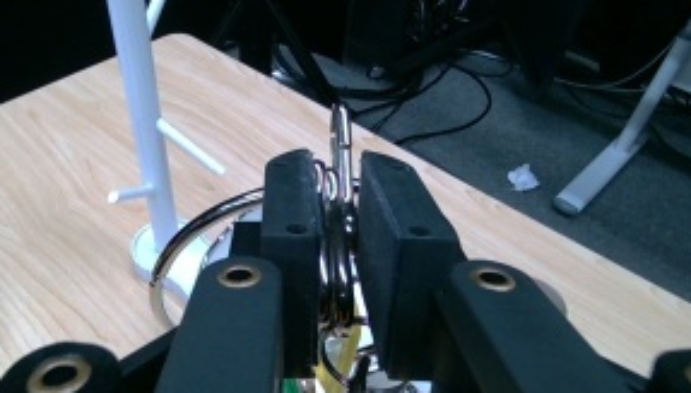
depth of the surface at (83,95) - 0.57 meters
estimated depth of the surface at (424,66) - 1.90 meters
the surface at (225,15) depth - 1.54 meters
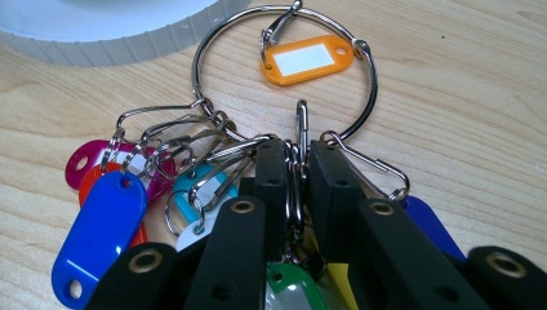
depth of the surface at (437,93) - 0.13 meters
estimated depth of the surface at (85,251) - 0.09 meters
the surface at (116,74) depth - 0.13 meters
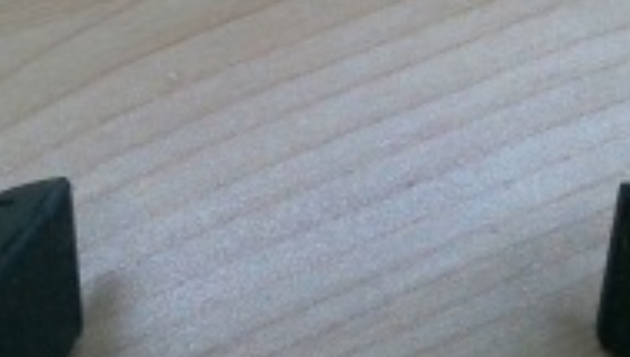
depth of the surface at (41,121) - 0.12 meters
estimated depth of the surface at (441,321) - 0.11 meters
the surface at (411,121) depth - 0.13 meters
